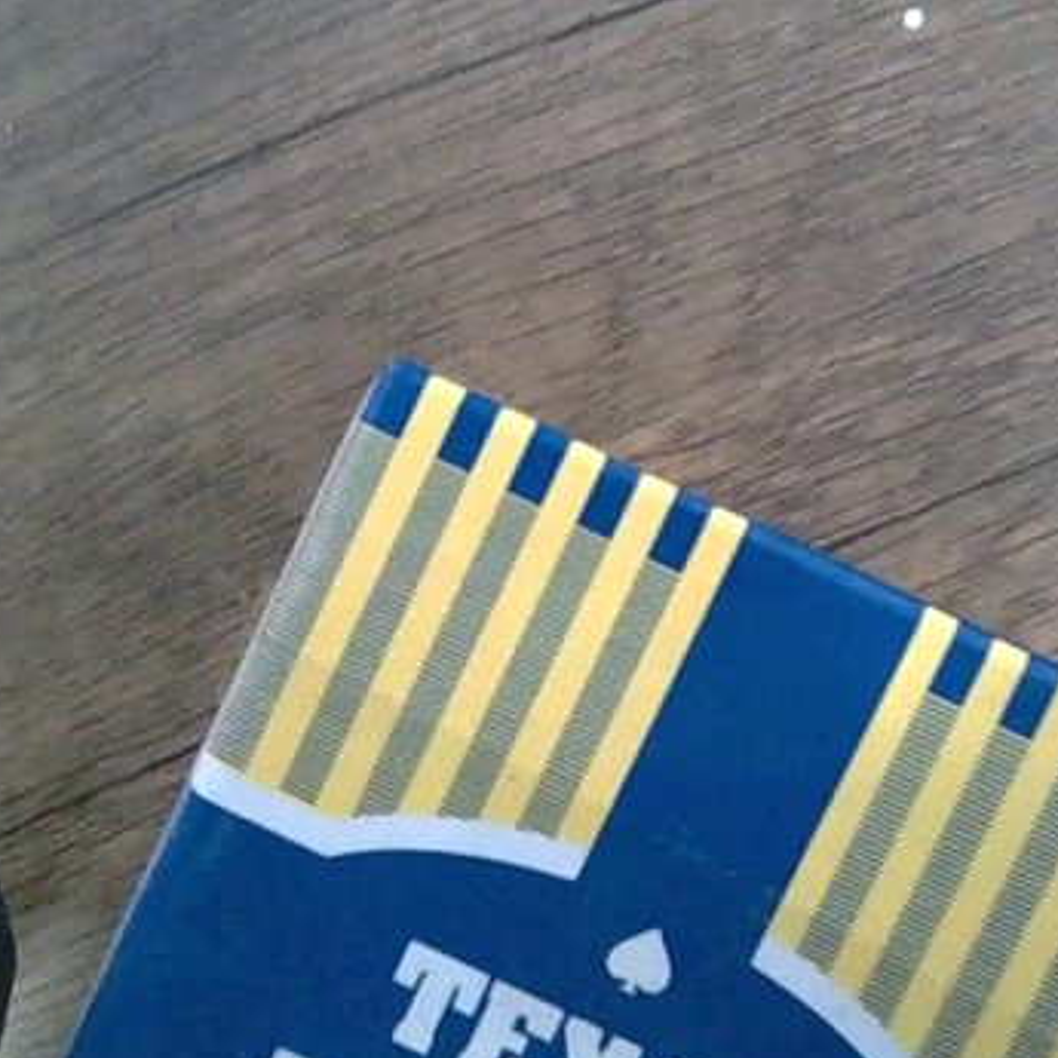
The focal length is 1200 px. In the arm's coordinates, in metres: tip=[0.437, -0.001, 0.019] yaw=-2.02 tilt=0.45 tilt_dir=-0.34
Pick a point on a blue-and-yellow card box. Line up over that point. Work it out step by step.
Blue-and-yellow card box: pixel (624, 869)
Spot straight below the gripper: (553, 919)
Offset right in the picture: about 0.005 m
Offset up in the picture: about 0.010 m
Picture right, in the arm's axes = (cos(yaw), sin(yaw)) = (cos(-2.02), sin(-2.02)) = (-0.434, -0.901)
Picture up, in the arm's axes = (-sin(yaw), cos(yaw)) = (0.901, -0.434)
Move = offset right * picture right + offset up * picture up = 0.005 * (-0.434, -0.901) + 0.010 * (0.901, -0.434) = (0.007, -0.009) m
Target = tip + move = (0.437, -0.001) + (0.007, -0.009) = (0.444, -0.010) m
Length of the move = sqrt(0.007^2 + (-0.009)^2) = 0.011 m
Lined up before moving (within 0.02 m)? 0.011 < 0.02, so yes
